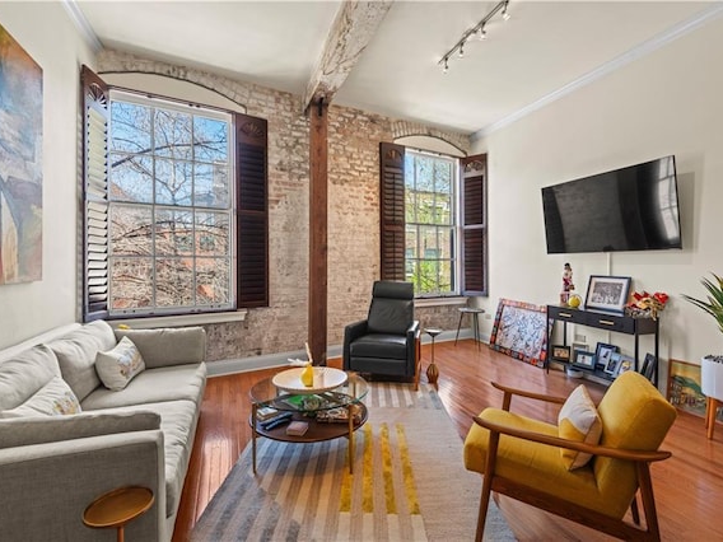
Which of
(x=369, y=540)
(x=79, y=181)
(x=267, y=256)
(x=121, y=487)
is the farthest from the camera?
(x=267, y=256)

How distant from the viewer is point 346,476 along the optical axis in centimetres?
210

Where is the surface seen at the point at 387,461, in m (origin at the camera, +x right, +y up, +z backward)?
(0.17, -1.23, -2.26)

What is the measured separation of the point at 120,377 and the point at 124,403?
0.99ft

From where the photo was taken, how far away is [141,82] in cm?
348

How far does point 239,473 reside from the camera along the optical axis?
212 centimetres

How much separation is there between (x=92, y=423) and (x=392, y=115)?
191 inches

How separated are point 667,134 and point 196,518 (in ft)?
15.4

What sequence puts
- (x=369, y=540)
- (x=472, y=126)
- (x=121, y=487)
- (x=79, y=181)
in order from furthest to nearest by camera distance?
(x=472, y=126) → (x=79, y=181) → (x=369, y=540) → (x=121, y=487)

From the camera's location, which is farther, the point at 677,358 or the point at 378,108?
the point at 378,108

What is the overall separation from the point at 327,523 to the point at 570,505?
111cm

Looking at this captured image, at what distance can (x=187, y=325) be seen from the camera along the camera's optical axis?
373 centimetres

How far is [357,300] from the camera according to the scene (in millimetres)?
4836

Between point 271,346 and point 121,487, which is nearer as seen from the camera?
point 121,487

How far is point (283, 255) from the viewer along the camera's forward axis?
4.30 m

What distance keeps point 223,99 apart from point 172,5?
1140 mm

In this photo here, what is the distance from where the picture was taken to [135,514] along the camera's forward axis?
1.15 metres

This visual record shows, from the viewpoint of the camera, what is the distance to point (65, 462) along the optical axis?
1.18 metres

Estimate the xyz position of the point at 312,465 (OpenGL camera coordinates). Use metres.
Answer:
(-0.31, -1.23, -2.22)

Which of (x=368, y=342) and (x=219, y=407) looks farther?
(x=368, y=342)

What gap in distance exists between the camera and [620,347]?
3.70 m

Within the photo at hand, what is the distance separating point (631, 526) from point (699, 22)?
12.9 feet

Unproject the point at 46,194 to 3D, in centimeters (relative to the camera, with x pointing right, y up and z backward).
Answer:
(-222, 54, -244)
